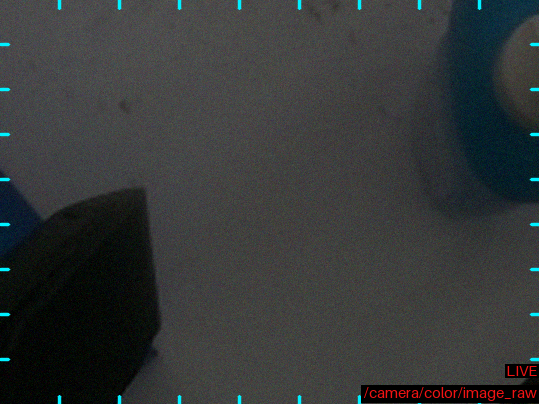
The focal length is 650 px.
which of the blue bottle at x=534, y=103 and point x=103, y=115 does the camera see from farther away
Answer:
point x=103, y=115
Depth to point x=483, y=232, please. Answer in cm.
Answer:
34.6 cm
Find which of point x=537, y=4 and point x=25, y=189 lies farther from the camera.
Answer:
point x=25, y=189
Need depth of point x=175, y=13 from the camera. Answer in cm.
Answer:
37.2 cm
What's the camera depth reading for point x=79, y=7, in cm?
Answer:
38.0 cm
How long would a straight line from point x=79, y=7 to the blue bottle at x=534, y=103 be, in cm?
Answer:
29.4 cm
